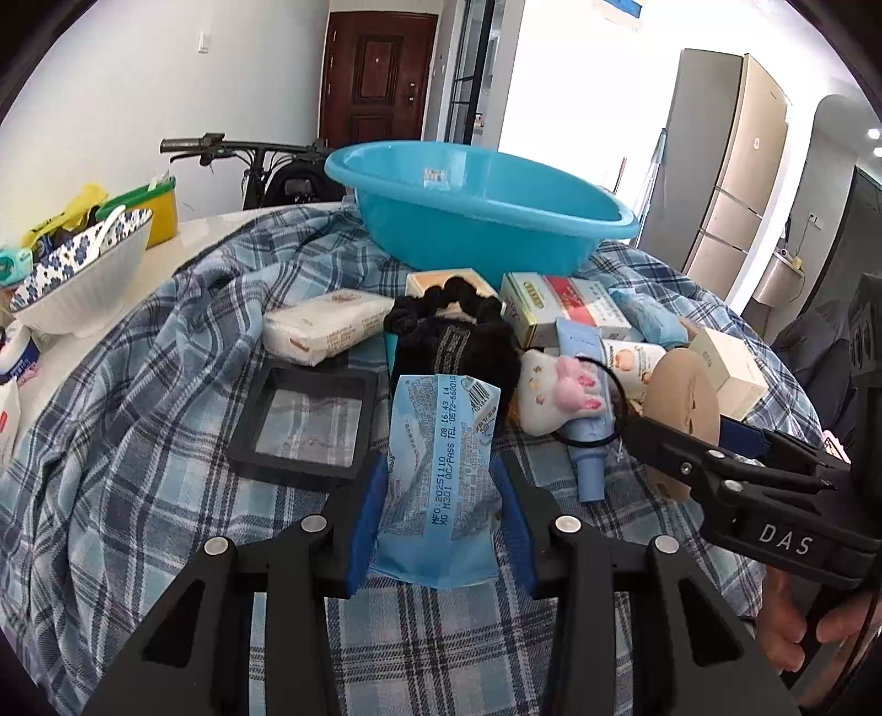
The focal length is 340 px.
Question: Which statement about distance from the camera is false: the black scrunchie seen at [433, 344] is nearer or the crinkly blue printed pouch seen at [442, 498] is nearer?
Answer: the black scrunchie is nearer

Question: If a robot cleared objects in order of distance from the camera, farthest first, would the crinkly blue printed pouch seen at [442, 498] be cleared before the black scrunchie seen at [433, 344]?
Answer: no

